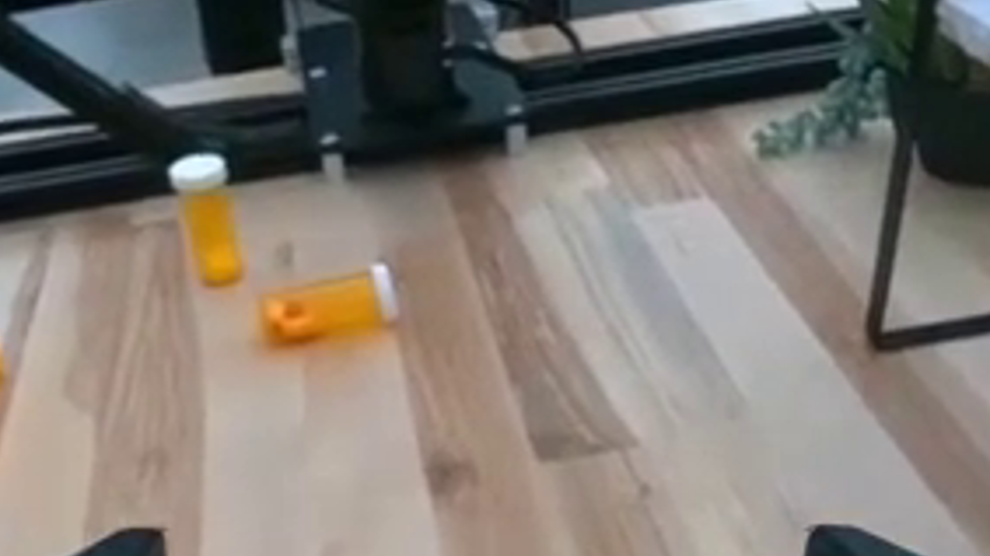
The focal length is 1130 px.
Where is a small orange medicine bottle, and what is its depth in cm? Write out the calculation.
Pixel: (201, 169)
Opposite edges: (194, 154), (217, 285)
Apparent size = sqrt((217 - 194)**2 + (285 - 154)**2) = 133 px
True size ~ 6.8 cm
Depth = focal length * true size / apparent size = 1130 * 6.8 / 133 = 57.8 cm
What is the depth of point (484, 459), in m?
0.45
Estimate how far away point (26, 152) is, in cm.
71.0
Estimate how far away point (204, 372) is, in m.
0.52
